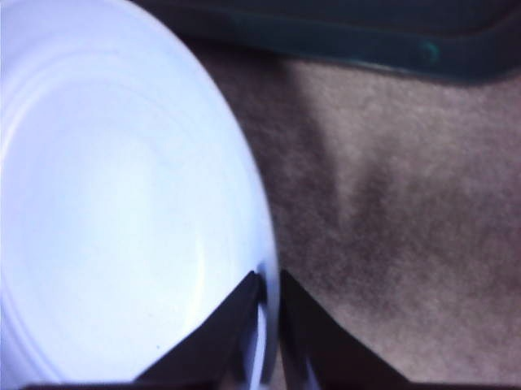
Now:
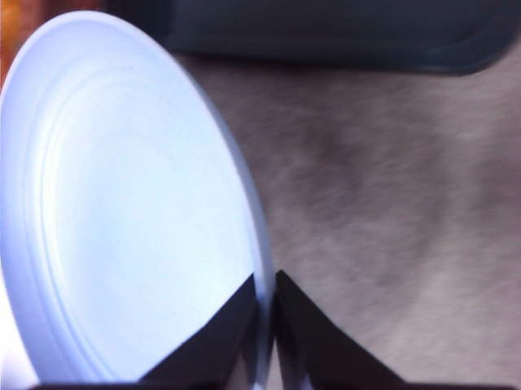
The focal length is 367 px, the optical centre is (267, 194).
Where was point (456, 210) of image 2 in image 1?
[445, 293]
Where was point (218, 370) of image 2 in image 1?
on the gripper
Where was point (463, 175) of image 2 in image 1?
[459, 244]
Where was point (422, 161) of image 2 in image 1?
[398, 215]
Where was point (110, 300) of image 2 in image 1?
out of view
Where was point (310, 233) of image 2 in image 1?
hidden
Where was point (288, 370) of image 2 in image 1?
on the gripper
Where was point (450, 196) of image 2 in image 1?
[438, 271]
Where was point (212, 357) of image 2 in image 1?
on the gripper
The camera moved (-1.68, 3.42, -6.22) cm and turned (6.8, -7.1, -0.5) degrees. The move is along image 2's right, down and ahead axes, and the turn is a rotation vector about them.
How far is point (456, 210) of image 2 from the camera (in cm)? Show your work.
Same point in image 1: (445, 293)
Lens distortion: small
Corrected for the turn = (445, 293) rotated by (-6.8, 7.1, 0.5) degrees = (513, 353)
Parallax in y = 353 - 210 = 143 px
Pixels from centre = 353 - 194 = 159 px
Depth = (focal length · move down - pixels from centre · move ahead) / parallax = (367 · 3.42 - 159 · (-6.22)) / 143 = (1255.14 - (-988.98)) / 143 = 2244.12 / 143 = 15.7 cm
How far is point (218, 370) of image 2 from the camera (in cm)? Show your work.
Same point in image 1: it moves with the camera, so can't triangulate
Estimated depth ≈ 6.8 cm
